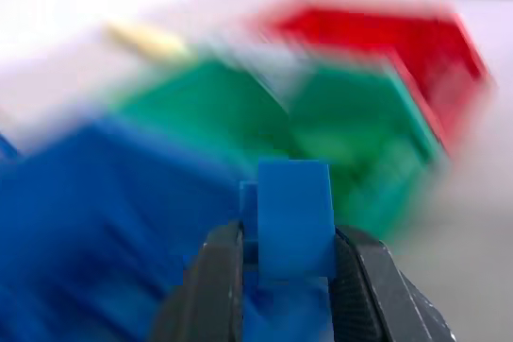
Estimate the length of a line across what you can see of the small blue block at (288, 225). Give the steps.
Real size ≈ 2.9 cm
Endpoints: (282, 159), (293, 279)
Size in the image = √((293 - 282)² + (279 - 159)²) = 121 px
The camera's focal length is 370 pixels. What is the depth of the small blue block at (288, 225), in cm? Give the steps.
Distance = focal length × real size / size in the image = 370 × 2.9 / 121 = 8.9 cm
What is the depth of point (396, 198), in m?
0.217
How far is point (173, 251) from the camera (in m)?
0.231
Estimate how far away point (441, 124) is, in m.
0.257
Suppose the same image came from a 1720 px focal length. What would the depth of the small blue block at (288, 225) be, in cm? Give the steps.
Distance = focal length × real size / size in the image = 1720 × 2.9 / 121 = 41.2 cm
